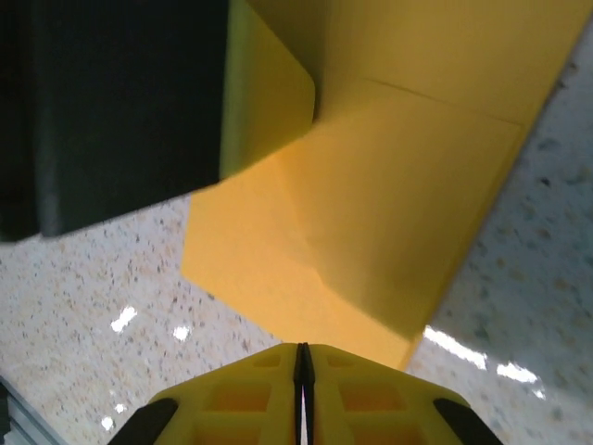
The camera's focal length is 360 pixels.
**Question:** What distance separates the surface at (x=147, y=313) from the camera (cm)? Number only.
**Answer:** 17.3

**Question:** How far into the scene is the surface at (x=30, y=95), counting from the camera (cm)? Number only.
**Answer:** 6.1

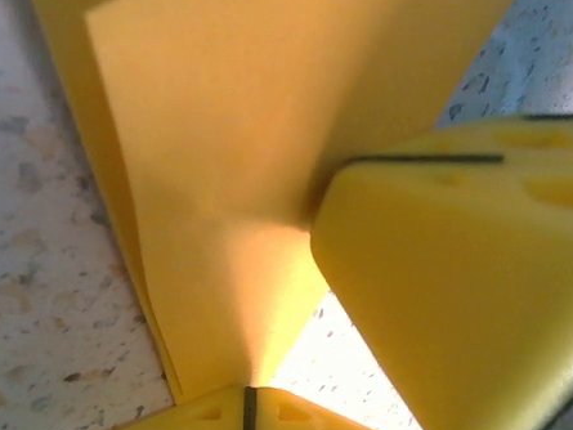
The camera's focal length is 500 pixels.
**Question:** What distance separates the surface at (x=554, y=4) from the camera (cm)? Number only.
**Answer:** 10.9

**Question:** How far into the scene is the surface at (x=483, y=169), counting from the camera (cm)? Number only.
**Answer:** 6.6

